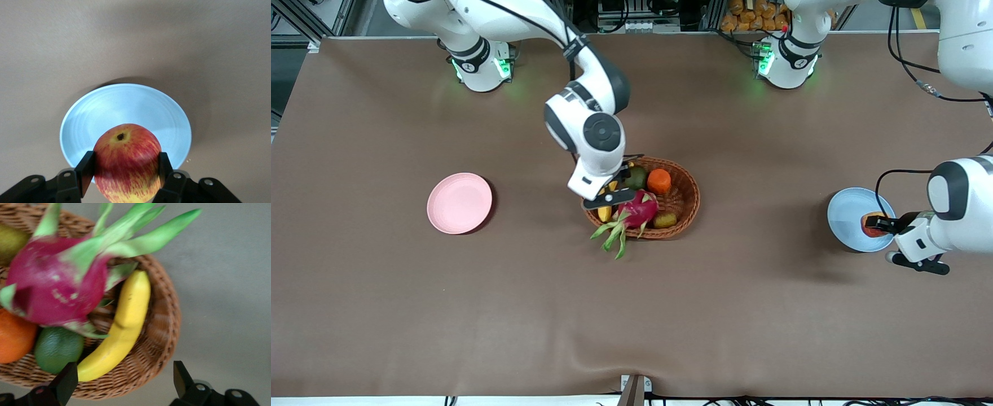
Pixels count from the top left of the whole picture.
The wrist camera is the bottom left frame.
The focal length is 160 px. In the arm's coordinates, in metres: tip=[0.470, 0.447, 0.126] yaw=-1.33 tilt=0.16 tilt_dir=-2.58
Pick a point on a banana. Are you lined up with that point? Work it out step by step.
Banana: pixel (125, 330)
Where the gripper would land: (125, 334)
Error right in the picture ≈ 0.000 m
Error up in the picture ≈ 0.007 m
Picture right, in the arm's axes = (cos(yaw), sin(yaw)) = (cos(-1.33), sin(-1.33)) = (0.238, -0.971)
Picture up, in the arm's axes = (-sin(yaw), cos(yaw)) = (0.971, 0.238)
Move = error right * picture right + error up * picture up = 0.000 * (0.238, -0.971) + 0.007 * (0.971, 0.238) = (0.007, 0.002) m
Goal = tip + move = (0.470, 0.447) + (0.007, 0.002) = (0.477, 0.449) m
Length of the move = sqrt(0.007^2 + 0.002^2) = 0.007 m
Lined up (within 0.02 m)? 0.007 < 0.02, so yes
